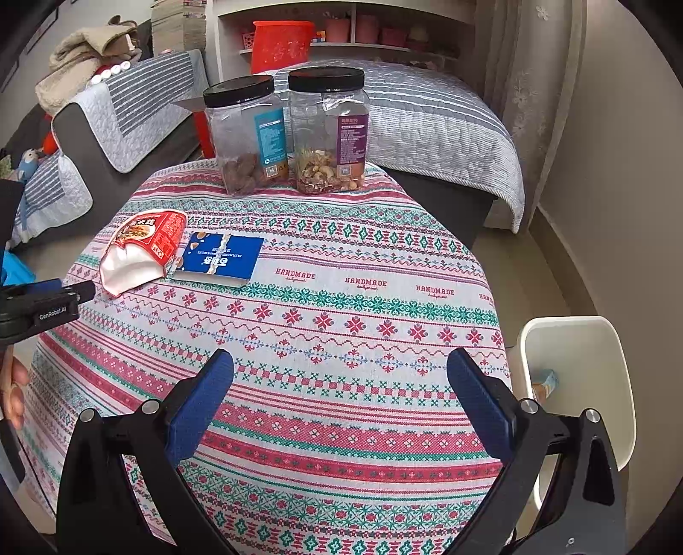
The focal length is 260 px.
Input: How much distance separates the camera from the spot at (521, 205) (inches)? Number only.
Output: 15
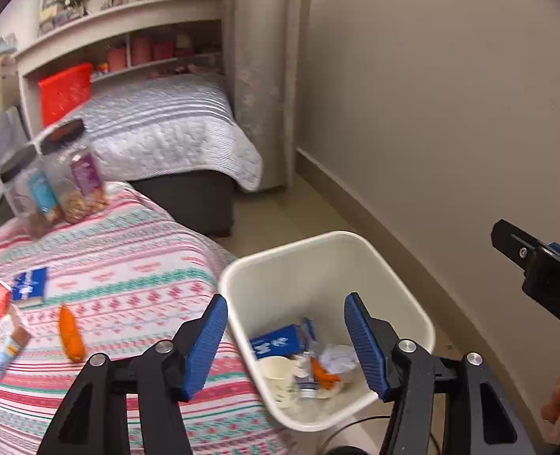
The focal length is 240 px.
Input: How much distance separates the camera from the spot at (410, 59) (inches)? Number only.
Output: 16
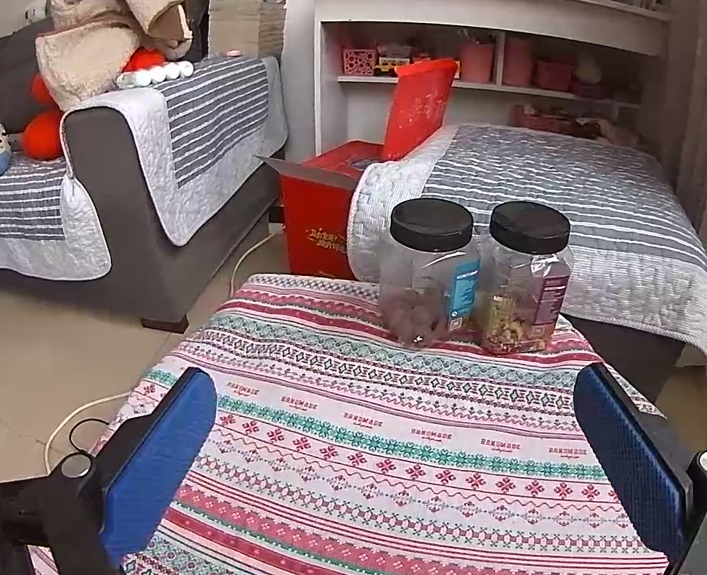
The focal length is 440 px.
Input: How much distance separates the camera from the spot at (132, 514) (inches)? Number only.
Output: 3
